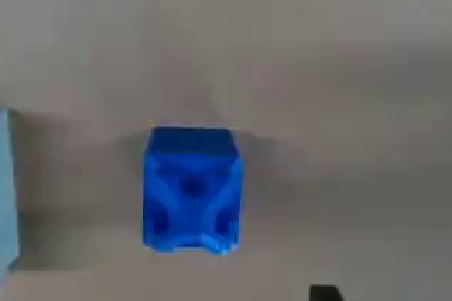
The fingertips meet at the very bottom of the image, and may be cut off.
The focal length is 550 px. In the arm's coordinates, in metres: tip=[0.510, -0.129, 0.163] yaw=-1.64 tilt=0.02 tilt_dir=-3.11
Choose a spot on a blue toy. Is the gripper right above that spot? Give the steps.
Blue toy: pixel (191, 188)
Going straight down, the gripper lands at: (169, 202)
Error right in the picture ≈ 0.011 m
Error up in the picture ≈ 0.005 m
Picture right, in the arm's axes = (cos(yaw), sin(yaw)) = (cos(-1.64), sin(-1.64)) = (-0.069, -0.998)
Picture up, in the arm's axes = (-sin(yaw), cos(yaw)) = (0.998, -0.069)
Move = error right · picture right + error up · picture up = 0.011 · (-0.069, -0.998) + 0.005 · (0.998, -0.069) = (0.004, -0.011) m
New position = tip + move = (0.510, -0.129) + (0.004, -0.011) = (0.514, -0.140) m
Distance to move = √(0.004² + (-0.011)²) = 0.012 m
Lined up (within 0.02 m)? 0.012 < 0.02, so yes
